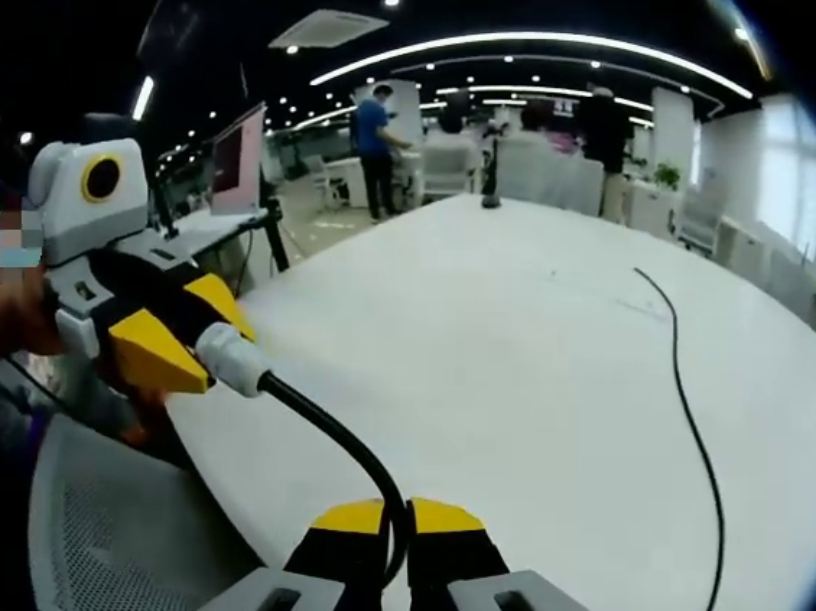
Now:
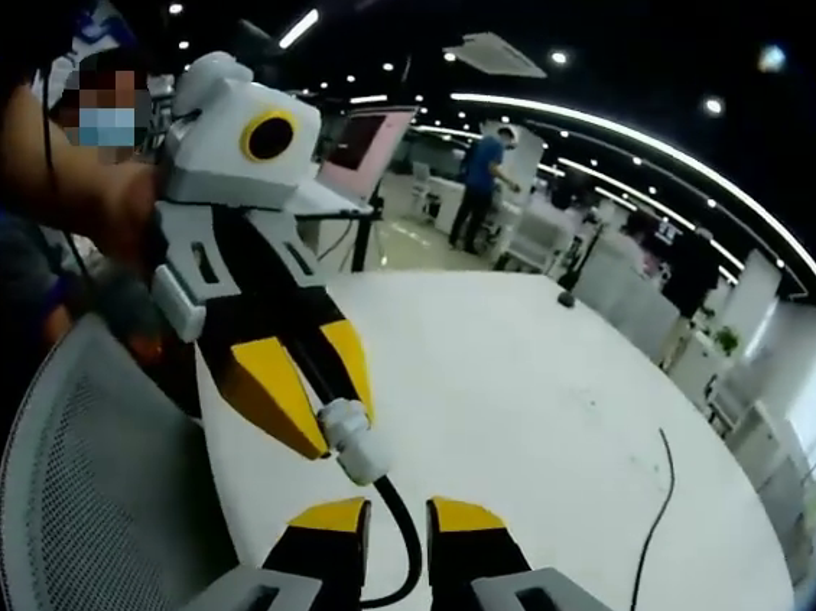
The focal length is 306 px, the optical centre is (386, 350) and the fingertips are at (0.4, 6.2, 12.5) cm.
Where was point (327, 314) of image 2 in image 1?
[190, 277]
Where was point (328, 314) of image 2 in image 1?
[191, 277]
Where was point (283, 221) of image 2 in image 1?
[147, 237]
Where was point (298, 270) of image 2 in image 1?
[162, 261]
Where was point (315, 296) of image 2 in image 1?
[179, 271]
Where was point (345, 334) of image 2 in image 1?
[210, 284]
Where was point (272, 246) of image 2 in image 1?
[138, 256]
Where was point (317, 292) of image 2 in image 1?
[180, 268]
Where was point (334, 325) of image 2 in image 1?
[197, 282]
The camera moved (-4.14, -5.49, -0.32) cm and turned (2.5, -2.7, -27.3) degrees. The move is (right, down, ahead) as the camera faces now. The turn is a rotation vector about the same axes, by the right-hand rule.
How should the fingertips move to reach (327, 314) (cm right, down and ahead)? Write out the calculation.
In image 1: (190, 277)
Lens distortion: too large to triangulate
Estimated depth ≈ 13.2 cm
Right of the camera = (x - centre x) × depth / focal length = (327 - 386) × 13.2 / 306 = -2.5 cm
Down from the camera = (y - centre y) × depth / focal length = (314 - 350) × 13.2 / 306 = -1.6 cm
From the fingertips = (right, down, depth) - fingertips = (-2.5, -1.6, 13.2) - (0.4, 6.2, 12.5) = (-2.9, -7.8, 0.7) cm
Is that point where the fingertips would close? no
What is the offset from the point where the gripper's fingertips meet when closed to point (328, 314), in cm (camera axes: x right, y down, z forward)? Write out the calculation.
In image 1: (191, 277)
Lens distortion: too large to triangulate
Estimated depth ≈ 13.2 cm
Right of the camera = (x - centre x) × depth / focal length = (328 - 386) × 13.2 / 306 = -2.5 cm
Down from the camera = (y - centre y) × depth / focal length = (314 - 350) × 13.2 / 306 = -1.6 cm
From the fingertips = (right, down, depth) - fingertips = (-2.5, -1.6, 13.2) - (0.4, 6.2, 12.5) = (-2.9, -7.8, 0.7) cm
Is that point where the fingertips would close? no
